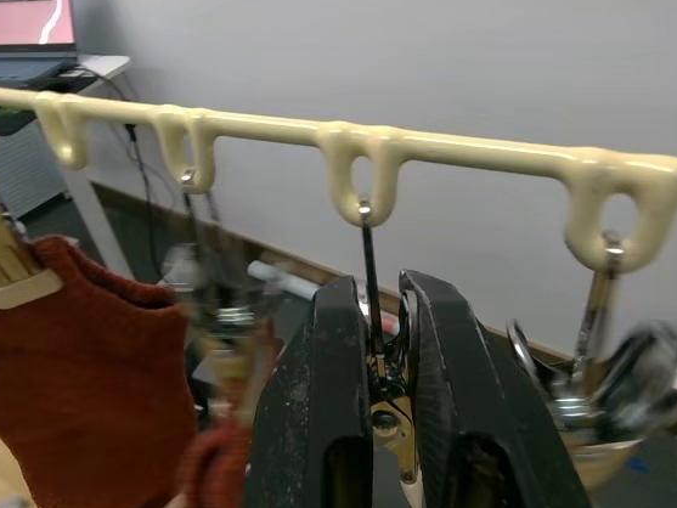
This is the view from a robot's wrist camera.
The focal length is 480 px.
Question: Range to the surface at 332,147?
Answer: Around 0.109 m.

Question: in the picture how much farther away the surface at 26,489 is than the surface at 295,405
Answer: Around 0.221 m.

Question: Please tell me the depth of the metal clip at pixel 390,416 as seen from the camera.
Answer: Around 0.089 m.

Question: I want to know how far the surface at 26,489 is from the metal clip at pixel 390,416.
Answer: Around 0.298 m.

